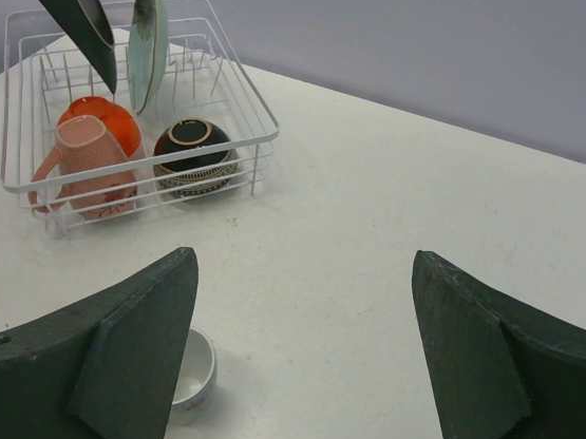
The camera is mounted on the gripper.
the pink mug lateral displacement (centimetres; use signs: + is left): +24.0
TCP to the pink mug along tool axis (centimetres): 27.6
